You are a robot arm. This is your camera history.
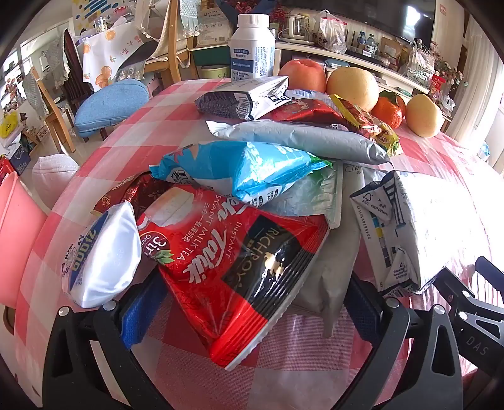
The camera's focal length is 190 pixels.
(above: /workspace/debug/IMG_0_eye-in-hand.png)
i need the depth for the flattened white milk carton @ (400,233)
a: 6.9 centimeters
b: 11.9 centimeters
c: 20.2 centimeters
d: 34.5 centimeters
a
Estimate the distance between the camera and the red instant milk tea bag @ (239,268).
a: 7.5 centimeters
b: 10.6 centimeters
a
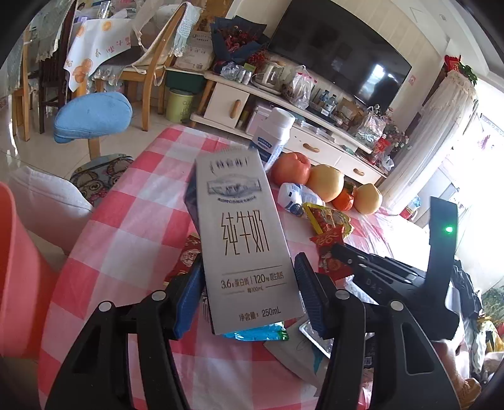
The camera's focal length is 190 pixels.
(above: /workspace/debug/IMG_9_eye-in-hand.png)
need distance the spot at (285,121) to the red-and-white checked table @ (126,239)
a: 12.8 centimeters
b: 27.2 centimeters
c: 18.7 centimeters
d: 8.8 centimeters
b
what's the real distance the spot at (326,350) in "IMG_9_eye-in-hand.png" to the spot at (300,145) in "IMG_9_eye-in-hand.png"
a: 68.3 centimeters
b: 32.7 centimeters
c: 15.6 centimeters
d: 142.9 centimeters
d
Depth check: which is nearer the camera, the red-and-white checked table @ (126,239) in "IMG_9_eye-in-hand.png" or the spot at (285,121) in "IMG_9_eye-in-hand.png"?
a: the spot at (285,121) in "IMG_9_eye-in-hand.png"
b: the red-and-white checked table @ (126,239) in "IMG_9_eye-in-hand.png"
b
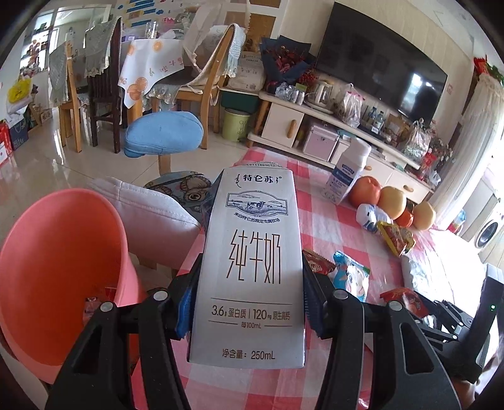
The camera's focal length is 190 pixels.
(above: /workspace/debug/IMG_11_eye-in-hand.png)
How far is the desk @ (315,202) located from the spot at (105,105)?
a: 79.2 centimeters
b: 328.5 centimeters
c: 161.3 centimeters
c
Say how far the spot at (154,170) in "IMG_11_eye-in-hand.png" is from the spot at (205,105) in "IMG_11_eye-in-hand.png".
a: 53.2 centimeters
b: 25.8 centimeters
a
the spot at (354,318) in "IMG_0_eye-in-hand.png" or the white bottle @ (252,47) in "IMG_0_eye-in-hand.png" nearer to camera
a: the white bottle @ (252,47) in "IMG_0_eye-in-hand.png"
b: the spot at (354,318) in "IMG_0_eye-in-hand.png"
b
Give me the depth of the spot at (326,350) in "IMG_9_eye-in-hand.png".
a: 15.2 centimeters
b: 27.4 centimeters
a
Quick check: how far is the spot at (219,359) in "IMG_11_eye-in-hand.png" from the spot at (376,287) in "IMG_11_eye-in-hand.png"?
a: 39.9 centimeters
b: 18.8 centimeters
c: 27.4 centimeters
c
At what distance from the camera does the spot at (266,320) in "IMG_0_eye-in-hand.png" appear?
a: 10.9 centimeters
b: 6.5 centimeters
b
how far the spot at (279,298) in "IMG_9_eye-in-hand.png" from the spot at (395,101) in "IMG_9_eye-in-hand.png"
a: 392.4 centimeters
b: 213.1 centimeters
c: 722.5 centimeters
b
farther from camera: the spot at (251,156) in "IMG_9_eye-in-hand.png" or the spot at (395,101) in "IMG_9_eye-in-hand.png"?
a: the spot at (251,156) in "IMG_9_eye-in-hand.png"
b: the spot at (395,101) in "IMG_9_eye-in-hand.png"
b
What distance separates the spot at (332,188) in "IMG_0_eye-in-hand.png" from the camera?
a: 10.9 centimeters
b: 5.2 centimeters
a
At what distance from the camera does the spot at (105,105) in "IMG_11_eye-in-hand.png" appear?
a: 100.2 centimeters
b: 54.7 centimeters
a
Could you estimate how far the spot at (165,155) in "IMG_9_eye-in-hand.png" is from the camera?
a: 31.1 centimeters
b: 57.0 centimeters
a
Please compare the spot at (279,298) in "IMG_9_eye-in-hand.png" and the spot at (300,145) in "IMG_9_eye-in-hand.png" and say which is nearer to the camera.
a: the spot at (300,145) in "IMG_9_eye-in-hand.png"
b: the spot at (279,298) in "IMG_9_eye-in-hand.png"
b
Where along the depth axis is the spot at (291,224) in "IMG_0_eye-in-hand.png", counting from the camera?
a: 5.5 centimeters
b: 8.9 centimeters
b
